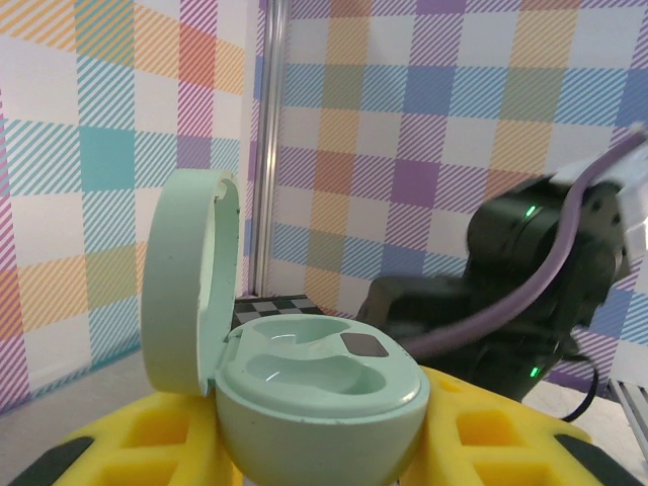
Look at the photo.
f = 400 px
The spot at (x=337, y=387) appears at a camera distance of 7cm.
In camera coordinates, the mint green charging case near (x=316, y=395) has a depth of 6cm.
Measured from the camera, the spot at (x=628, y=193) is 22cm away.
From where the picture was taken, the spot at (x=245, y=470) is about 6cm away.
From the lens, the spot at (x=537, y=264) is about 22cm away.
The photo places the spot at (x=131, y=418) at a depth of 7cm.
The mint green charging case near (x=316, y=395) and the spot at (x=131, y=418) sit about 3cm from each other.
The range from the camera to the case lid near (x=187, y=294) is 6cm.
